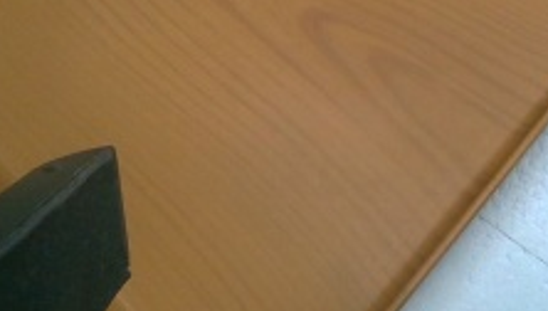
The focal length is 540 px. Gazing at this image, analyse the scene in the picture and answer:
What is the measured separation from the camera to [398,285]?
17.6 cm

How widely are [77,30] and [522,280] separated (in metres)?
0.222

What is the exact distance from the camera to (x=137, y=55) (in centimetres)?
24.9

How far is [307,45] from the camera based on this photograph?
0.757ft

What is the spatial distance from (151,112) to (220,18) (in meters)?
0.054

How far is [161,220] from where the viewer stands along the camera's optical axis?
20.7 centimetres

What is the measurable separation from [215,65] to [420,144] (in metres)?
0.095

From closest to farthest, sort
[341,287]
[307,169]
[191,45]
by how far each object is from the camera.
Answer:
[341,287] < [307,169] < [191,45]

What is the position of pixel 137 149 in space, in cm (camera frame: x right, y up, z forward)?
(-5.4, 0.3, 22.5)

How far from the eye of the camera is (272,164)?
0.683ft

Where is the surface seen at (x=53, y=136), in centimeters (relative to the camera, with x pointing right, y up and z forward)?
(-9.2, 0.8, 23.7)

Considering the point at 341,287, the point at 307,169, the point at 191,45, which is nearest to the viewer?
the point at 341,287

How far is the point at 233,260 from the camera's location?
0.194m

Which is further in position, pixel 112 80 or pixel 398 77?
pixel 112 80

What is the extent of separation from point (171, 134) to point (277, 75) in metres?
0.050

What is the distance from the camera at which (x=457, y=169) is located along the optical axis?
0.623 ft

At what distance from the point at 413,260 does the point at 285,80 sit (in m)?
0.092

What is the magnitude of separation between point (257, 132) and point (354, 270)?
0.223 feet

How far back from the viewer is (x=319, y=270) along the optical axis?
0.185 meters

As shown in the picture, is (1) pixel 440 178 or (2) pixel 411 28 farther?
(2) pixel 411 28

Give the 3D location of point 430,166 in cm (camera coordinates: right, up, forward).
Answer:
(5.8, -0.4, 19.3)

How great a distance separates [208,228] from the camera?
0.661 ft
